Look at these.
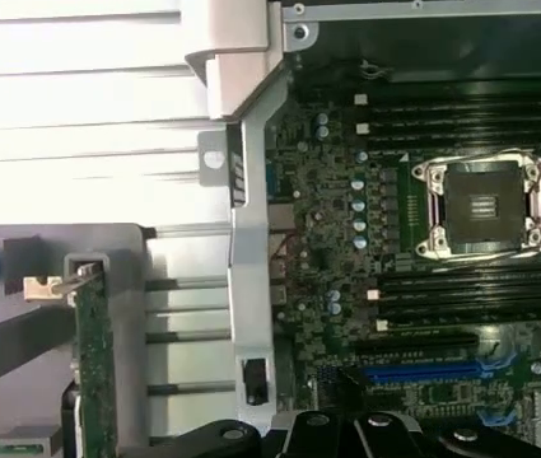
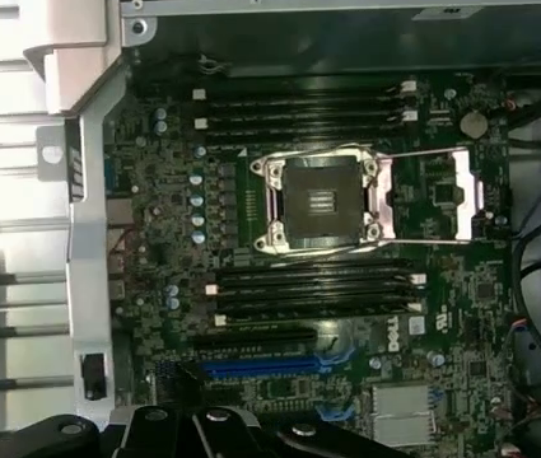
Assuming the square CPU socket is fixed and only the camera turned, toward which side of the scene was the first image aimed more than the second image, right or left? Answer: Left
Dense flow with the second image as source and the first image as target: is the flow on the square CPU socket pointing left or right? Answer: Right
